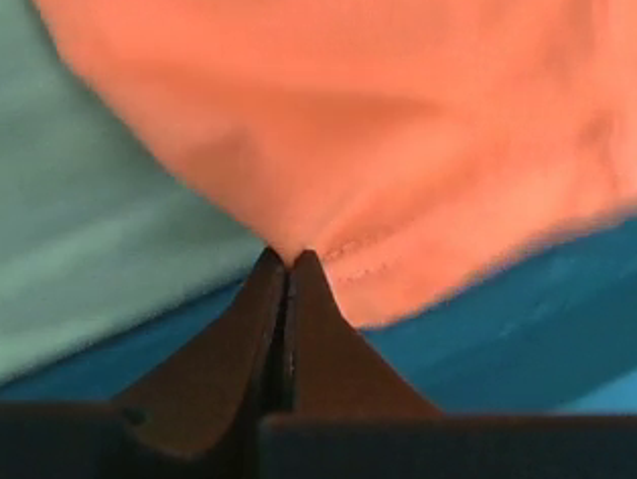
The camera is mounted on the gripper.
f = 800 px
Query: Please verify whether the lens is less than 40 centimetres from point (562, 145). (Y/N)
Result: Y
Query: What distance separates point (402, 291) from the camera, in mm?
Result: Looks like 179 millimetres.
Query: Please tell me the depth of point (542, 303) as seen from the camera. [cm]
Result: The depth is 24.9 centimetres.
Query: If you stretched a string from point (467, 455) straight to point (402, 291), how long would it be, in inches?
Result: Estimated: 5.8 inches.
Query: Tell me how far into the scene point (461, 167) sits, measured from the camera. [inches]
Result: Roughly 6.5 inches from the viewpoint.
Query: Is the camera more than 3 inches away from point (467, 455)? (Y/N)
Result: N
